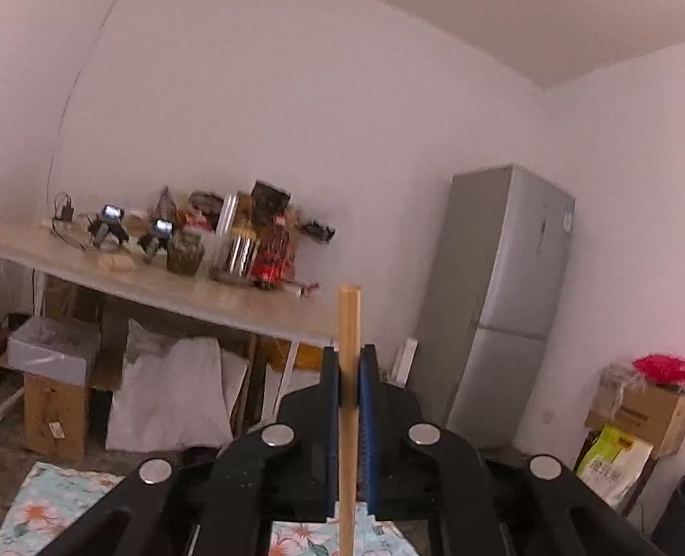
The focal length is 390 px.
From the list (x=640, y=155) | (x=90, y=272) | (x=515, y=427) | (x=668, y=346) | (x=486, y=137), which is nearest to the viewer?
(x=90, y=272)

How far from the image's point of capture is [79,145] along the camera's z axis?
5.951ft

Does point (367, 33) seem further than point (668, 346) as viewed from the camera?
Yes

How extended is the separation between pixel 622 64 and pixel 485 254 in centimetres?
174.3

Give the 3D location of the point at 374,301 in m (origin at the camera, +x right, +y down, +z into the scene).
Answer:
(0.197, 0.145, 2.369)

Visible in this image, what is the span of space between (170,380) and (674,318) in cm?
225.1

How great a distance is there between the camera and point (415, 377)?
228.7 centimetres

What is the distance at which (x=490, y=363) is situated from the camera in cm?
197.1

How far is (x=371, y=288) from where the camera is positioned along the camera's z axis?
2.357 meters

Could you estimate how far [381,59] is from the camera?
226.4cm

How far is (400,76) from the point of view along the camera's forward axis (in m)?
2.311

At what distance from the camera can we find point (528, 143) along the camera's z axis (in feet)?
8.601

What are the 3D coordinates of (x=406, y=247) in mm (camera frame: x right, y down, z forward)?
(399, -187, 2408)

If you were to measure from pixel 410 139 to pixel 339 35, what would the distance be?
840mm

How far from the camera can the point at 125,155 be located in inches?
74.54

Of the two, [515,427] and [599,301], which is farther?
[515,427]

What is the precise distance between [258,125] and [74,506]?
2.103m
